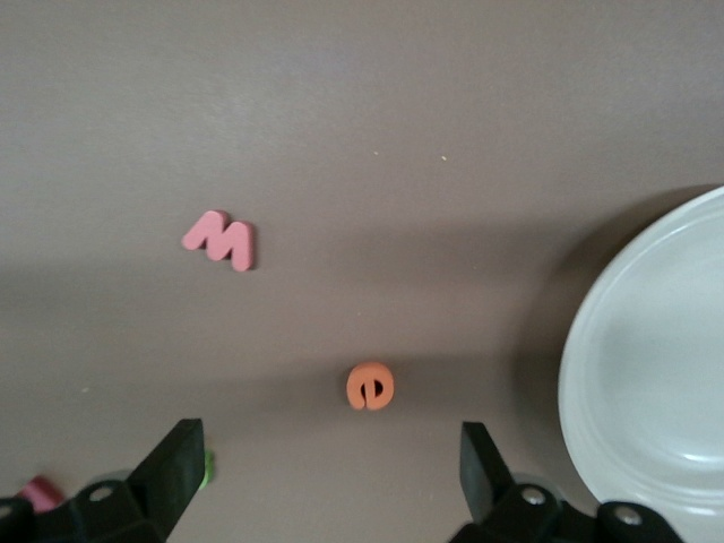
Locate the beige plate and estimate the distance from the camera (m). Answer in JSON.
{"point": [668, 375], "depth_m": 0.229}
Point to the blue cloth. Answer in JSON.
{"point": null}
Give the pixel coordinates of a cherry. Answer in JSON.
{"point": null}
